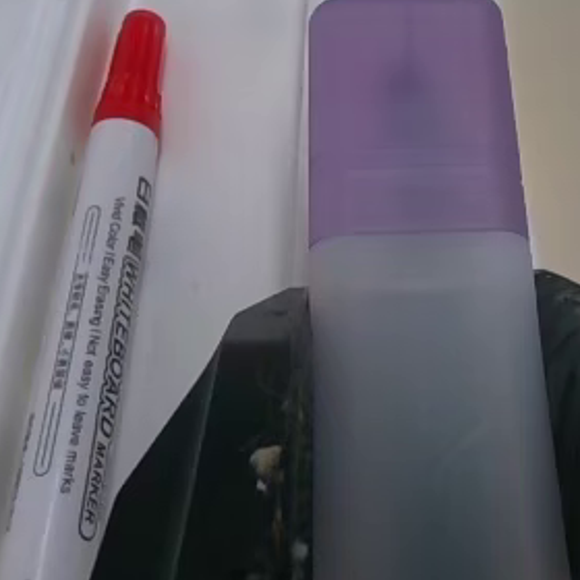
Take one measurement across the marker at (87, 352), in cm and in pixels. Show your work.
Real size ~ 1.4 cm
Edge pixels: (44, 344), (127, 361)
Size in the image = sqrt((127 - 44)**2 + (361 - 344)**2) = 85 px
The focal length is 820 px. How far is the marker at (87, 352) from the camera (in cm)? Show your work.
Distance = focal length * real size / size in the image = 820 * 1.4 / 85 = 13.5 cm
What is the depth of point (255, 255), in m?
0.160
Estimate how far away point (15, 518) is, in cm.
12.6
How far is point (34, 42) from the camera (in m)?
0.168
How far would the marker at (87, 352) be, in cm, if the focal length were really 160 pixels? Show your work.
Distance = focal length * real size / size in the image = 160 * 1.4 / 85 = 2.6 cm
